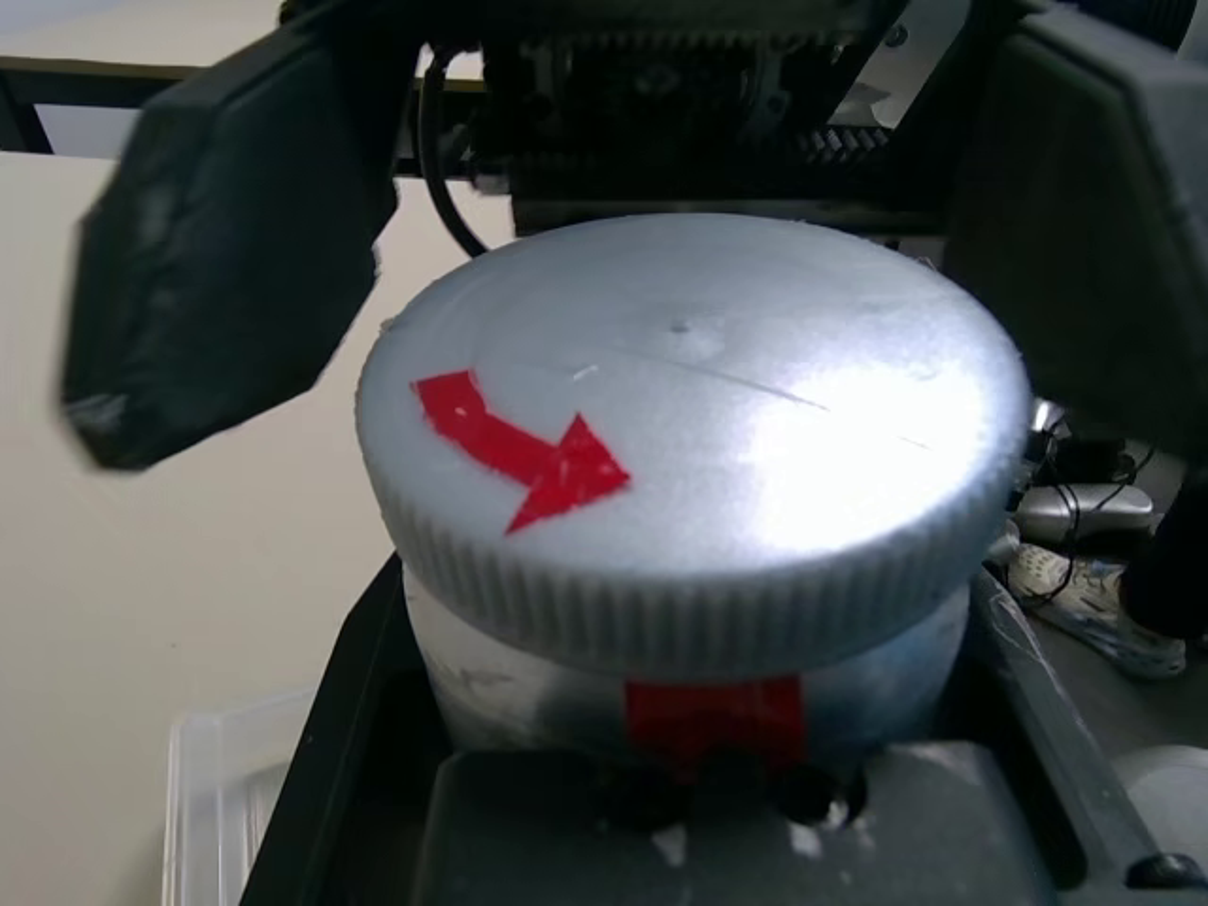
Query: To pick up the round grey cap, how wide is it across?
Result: around 0.057 metres
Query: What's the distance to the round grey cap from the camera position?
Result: around 0.061 metres
